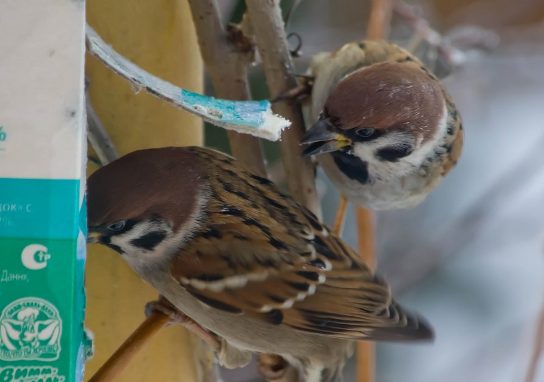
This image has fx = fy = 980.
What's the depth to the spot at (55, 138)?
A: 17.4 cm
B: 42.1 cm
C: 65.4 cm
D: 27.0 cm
A
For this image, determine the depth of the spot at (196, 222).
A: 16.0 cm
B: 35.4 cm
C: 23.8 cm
C
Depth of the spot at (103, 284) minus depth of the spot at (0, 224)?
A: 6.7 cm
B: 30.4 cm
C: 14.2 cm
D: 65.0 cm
A
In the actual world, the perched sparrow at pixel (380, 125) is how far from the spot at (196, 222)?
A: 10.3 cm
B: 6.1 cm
B
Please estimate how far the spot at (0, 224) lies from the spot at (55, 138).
1.8 cm.
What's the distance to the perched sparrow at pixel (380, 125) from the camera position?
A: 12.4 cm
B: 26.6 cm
B
